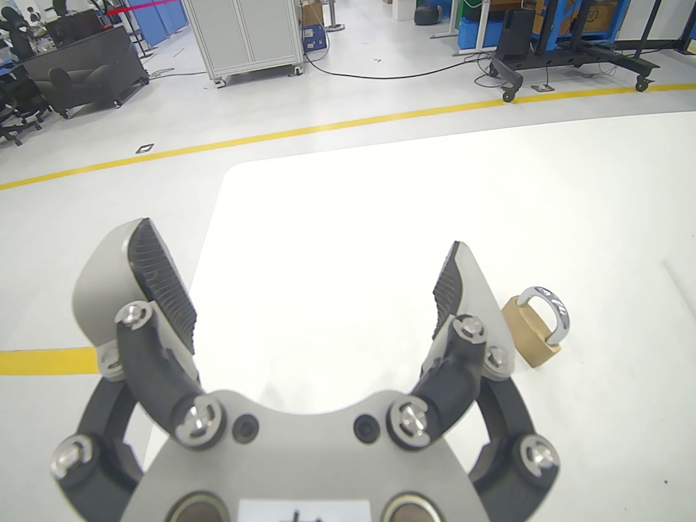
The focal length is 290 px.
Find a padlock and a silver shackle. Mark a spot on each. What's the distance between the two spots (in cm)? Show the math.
Padlock: at (535, 342), depth ≈ 19.6 cm
Silver shackle: at (537, 291), depth ≈ 18.5 cm
Offset in the image plane ≈ 4.0 cm
Depth offset = 19.6 − 18.5 = 1.1 cm
Distance = √(offset in the image plane² + depth offset²) = √(4.0² + 1.1²) = 4.1 cm
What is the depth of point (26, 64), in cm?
264.5
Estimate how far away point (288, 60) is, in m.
2.85
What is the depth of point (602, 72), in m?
1.99
